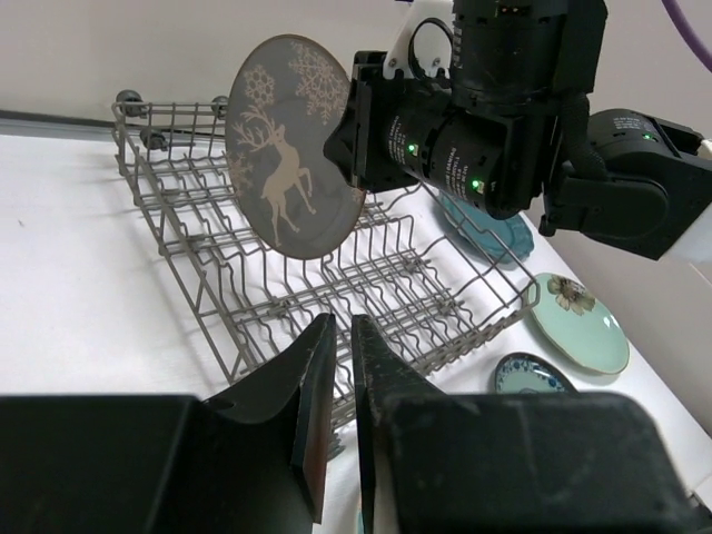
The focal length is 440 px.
Is the deer at (287,175) less than 20 cm from where the fingers end? True or false?
Answer: False.
What's the straight-line gap from fingertip to the grey-brown round deer-patterned plate at (297,203)?
Answer: It's 29.5 cm.
